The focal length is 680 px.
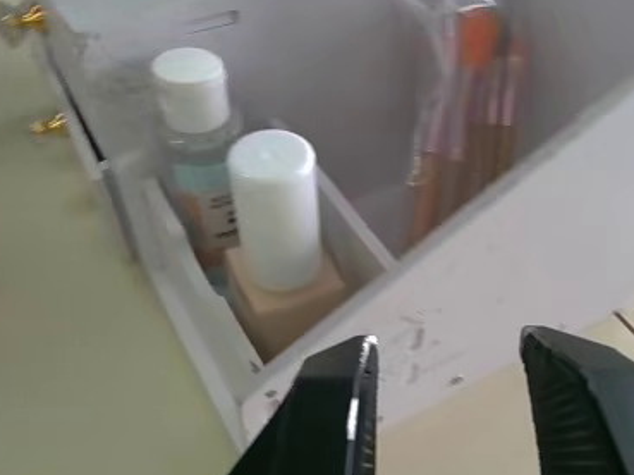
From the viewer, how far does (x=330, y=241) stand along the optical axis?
23.3 cm

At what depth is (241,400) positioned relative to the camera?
0.674 feet

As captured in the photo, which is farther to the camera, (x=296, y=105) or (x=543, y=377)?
(x=296, y=105)

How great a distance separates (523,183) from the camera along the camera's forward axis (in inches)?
7.53

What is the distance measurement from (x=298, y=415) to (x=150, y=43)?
0.653 feet

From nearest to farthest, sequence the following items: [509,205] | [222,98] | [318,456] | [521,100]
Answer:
[318,456] → [509,205] → [222,98] → [521,100]

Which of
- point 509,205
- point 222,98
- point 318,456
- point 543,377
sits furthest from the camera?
point 222,98

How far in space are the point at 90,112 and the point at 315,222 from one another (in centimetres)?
12.2

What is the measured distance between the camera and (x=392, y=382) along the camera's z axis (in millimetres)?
233

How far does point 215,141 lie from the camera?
0.795 ft

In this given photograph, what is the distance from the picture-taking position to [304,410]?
0.235 ft

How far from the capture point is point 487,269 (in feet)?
0.695

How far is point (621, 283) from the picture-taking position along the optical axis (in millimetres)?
272

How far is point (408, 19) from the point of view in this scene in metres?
0.263

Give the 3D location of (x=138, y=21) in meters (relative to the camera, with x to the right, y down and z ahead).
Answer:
(-0.060, -0.072, 0.242)

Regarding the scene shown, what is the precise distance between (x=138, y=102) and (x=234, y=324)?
0.089m

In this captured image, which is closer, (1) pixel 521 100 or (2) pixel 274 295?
(2) pixel 274 295

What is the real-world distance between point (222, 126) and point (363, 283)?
0.073 meters

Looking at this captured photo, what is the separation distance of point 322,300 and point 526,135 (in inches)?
5.02

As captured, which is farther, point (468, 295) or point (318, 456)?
point (468, 295)

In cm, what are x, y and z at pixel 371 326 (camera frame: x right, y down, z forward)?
(1.7, 2.7, 20.4)

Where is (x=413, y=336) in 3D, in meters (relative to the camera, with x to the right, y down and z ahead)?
(0.032, 0.032, 0.219)

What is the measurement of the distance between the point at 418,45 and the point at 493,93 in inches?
1.48
